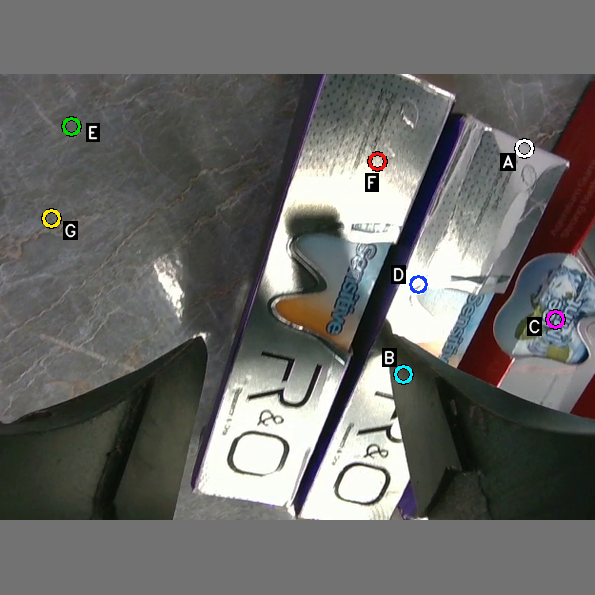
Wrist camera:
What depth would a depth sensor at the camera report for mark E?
around 15.3cm

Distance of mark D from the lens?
around 14.7cm

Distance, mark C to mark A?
around 7.6cm

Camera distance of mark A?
around 13.6cm

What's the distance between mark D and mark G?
around 15.8cm

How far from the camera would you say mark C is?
around 16.2cm

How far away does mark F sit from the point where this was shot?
around 13.3cm

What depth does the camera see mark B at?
around 12.8cm

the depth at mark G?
around 16.2cm

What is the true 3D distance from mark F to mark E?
around 12.5cm

